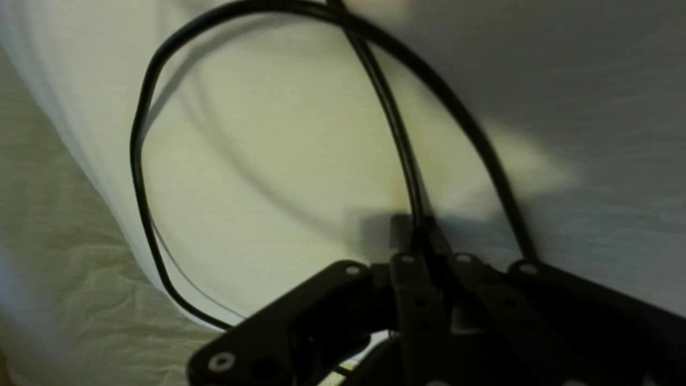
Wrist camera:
Prompt: How far off is point (202, 326) from whoever took this picture, in centimetres? No need to be exact.
Response: 67

Prompt: How far from the camera would you say the pillow near (268, 161) is, in centimetres? No need to be exact.
Response: 18

Prompt: Depth ordering question: point (631, 72) in front of point (283, 203) relative to the camera? Return a boolean.
Response: true

Prompt: how far is the pillow near (268, 161) from point (631, 72) in real life
Report lengths in centimetres. No need to be exact.
Response: 14

